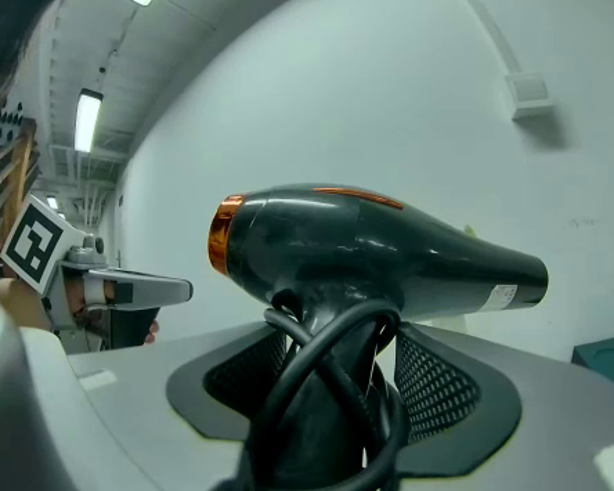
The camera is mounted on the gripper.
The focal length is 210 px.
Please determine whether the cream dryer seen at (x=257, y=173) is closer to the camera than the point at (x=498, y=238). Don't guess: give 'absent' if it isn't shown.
absent
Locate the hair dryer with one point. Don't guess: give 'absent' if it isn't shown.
(x=372, y=242)
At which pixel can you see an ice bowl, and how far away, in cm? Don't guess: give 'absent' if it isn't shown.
absent
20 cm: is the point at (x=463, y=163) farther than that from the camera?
yes
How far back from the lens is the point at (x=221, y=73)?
approximately 84.7 cm
